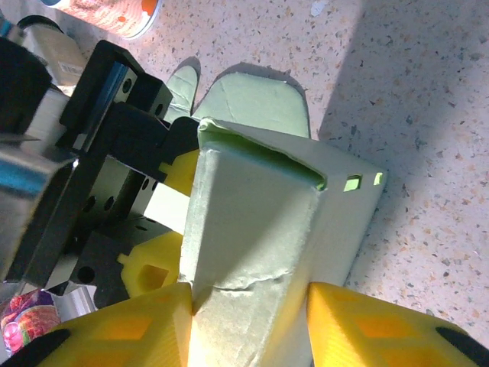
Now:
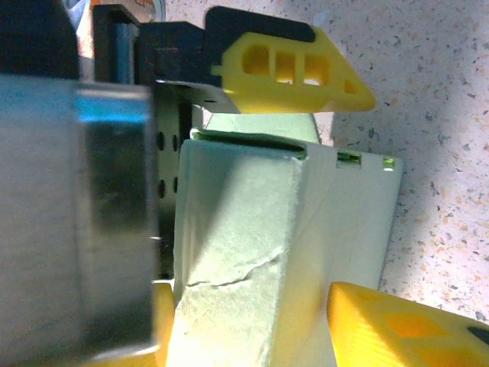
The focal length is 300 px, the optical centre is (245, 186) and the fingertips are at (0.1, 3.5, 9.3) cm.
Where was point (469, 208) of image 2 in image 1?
[434, 212]
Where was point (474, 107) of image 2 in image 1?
[453, 116]
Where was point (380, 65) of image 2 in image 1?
[370, 63]
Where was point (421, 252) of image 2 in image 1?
[385, 250]
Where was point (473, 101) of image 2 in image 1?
[452, 110]
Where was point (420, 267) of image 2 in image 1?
[383, 263]
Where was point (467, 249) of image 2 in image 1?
[427, 251]
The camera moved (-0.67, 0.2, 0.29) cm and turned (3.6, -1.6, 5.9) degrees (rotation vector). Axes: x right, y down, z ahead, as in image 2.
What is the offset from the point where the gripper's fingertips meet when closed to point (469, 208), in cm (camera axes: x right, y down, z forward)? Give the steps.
Same point in image 1: (434, 212)
Lens distortion: small
Without the rotation = (434, 212) rotated by (-3.6, 1.6, -5.9) degrees = (450, 211)
Shift in x = 450 - 469 = -19 px
Pixels from centre = 450 - 245 = 205 px
Depth = (focal length × move right - pixels from centre × move ahead) / shift = (300 × (-0.67) - 205 × 0.29) / (-19) = (-201 - 59.45) / (-19) = -260.45 / (-19) = 13.7 cm
Right of the camera ≈ 10.4 cm
Down from the camera ≈ 1.0 cm
From the fingertips = (right, down, depth) - fingertips = (10.4, 1.0, 13.7) - (0.1, 3.5, 9.3) = (10.3, -2.5, 4.4) cm
If I closed now, would that point be between the fingertips? no
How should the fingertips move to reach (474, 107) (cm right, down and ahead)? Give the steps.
Same point in image 1: (453, 116)
Lens distortion: small
Without the rotation = (453, 116) rotated by (-3.6, 1.6, -5.9) degrees = (455, 113)
Shift in x = 455 - 474 = -19 px
Pixels from centre = 455 - 245 = 210 px
Depth = (focal length × move right - pixels from centre × move ahead) / shift = (300 × (-0.67) - 210 × 0.29) / (-19) = (-201 - 60.9) / (-19) = -261.9 / (-19) = 13.8 cm
Right of the camera ≈ 10.7 cm
Down from the camera ≈ -3.7 cm
From the fingertips = (right, down, depth) - fingertips = (10.7, -3.7, 13.8) - (0.1, 3.5, 9.3) = (10.6, -7.2, 4.5) cm
If I closed now, would that point be between the fingertips? no
